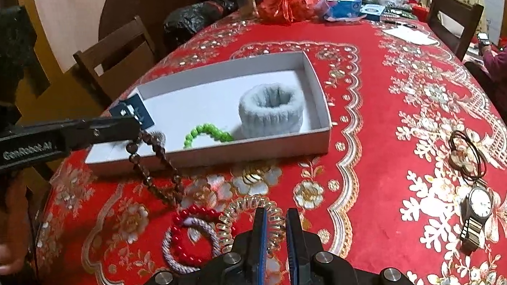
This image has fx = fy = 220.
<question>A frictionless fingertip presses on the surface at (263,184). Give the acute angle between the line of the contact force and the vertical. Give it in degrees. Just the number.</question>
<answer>0</answer>
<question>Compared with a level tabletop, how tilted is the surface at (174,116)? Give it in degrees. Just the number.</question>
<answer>1</answer>
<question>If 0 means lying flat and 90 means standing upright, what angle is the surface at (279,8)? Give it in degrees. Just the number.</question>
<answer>48</answer>
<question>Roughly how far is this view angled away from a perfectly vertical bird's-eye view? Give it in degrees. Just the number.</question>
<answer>47</answer>
